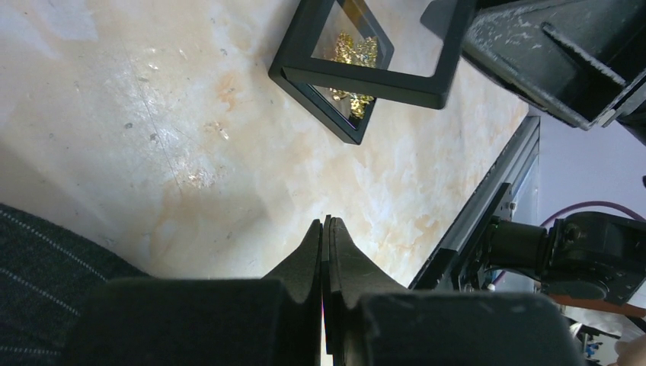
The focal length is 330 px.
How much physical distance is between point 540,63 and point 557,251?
0.897ft

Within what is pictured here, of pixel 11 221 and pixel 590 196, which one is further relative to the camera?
pixel 590 196

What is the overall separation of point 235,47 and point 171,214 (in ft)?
0.241

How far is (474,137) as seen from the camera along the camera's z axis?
14.41 inches

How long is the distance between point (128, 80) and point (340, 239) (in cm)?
9.0

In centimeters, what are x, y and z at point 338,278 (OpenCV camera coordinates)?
(0.3, 2.3, 8.1)

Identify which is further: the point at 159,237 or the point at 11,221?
the point at 159,237

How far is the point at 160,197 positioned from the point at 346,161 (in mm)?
110

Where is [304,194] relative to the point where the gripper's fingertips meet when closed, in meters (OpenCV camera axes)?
(-0.013, -0.013, 0.030)

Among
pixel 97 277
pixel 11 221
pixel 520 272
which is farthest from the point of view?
pixel 520 272

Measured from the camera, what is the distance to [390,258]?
0.854ft

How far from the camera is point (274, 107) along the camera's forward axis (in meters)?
0.157

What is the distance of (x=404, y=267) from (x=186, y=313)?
0.265m

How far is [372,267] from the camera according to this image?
3.56 inches

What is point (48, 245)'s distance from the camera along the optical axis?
0.090 meters

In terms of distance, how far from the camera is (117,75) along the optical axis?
4.24 inches

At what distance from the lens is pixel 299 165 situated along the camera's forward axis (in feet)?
0.571

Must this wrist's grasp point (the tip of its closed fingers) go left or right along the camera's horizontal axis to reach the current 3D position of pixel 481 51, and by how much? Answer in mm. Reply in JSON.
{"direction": "right", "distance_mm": 67}

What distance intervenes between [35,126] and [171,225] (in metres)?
0.052

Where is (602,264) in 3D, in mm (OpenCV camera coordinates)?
(262, 77, 311)

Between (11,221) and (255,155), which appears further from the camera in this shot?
(255,155)

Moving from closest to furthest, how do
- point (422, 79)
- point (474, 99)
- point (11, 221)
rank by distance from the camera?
point (11, 221)
point (422, 79)
point (474, 99)

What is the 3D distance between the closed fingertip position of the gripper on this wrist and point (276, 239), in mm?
34

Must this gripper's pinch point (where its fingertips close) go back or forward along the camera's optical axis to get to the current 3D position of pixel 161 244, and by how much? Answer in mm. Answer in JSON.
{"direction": "back", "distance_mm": 24}

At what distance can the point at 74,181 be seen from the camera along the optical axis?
103mm

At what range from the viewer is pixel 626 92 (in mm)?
149

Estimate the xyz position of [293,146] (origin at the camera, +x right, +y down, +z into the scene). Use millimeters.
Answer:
(-18, -19, 169)
